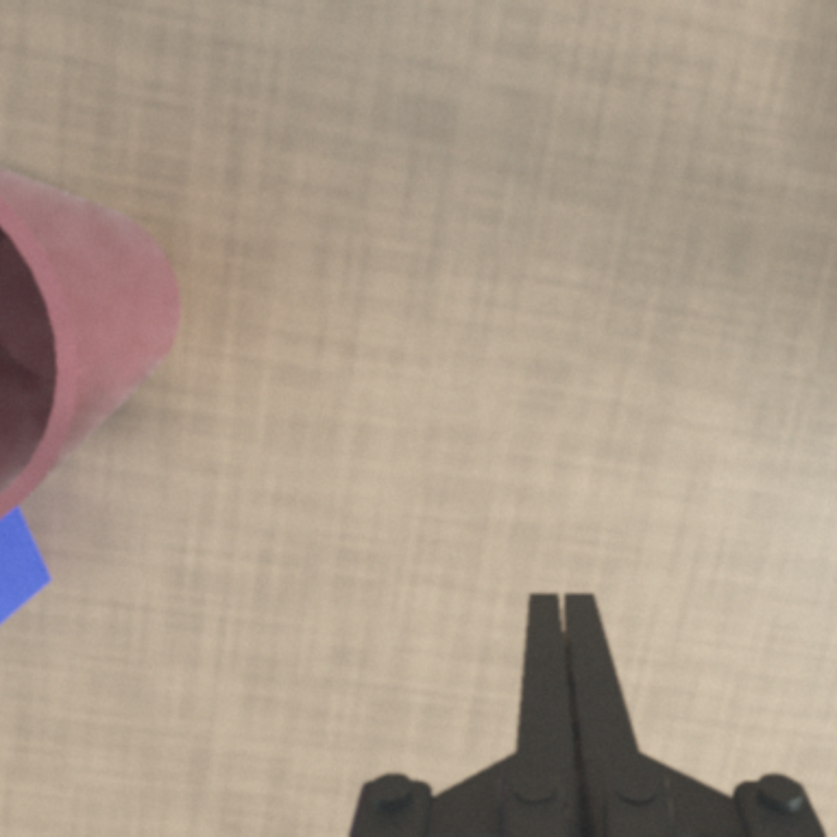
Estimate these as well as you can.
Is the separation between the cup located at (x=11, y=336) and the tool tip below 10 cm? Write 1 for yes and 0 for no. 0
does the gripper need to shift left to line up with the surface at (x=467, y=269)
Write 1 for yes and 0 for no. 1
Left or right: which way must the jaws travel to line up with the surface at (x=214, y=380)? Left.
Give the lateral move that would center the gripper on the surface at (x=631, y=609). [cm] 2.3 cm right.
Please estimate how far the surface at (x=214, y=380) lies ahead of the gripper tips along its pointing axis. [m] 0.075 m.
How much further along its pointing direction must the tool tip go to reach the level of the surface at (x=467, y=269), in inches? 3.1 in.
